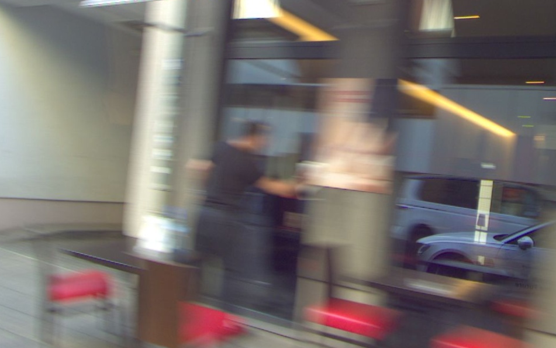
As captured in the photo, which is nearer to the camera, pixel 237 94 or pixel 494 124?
pixel 237 94

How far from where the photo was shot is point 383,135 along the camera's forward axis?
4.27 meters

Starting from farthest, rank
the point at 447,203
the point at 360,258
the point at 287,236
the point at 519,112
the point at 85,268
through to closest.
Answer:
the point at 447,203
the point at 519,112
the point at 85,268
the point at 287,236
the point at 360,258

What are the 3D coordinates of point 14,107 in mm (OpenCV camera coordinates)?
(-3550, -859, 8256)

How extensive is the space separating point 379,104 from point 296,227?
167 centimetres

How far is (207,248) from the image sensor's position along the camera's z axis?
4623 mm

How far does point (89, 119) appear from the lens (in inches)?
361

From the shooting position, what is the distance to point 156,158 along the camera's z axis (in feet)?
18.7

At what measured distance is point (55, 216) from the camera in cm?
887

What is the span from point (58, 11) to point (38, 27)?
39 centimetres

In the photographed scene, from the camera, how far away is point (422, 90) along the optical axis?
32.5 ft

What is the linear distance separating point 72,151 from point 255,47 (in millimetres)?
4821

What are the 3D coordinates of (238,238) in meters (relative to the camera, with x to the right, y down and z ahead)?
(-0.31, 0.50, 4.66)

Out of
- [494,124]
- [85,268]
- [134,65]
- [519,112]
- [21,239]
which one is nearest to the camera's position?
[85,268]

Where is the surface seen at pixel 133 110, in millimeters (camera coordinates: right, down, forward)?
(-2358, -997, 9789)

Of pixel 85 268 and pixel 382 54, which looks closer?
pixel 382 54

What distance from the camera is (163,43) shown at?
5.73 meters

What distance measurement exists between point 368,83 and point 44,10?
17.6ft

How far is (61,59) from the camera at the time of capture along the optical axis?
28.6 feet

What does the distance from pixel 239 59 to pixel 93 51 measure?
4708 mm

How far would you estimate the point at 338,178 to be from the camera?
4.48m

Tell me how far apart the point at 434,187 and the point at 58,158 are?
22.1ft

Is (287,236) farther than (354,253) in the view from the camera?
Yes
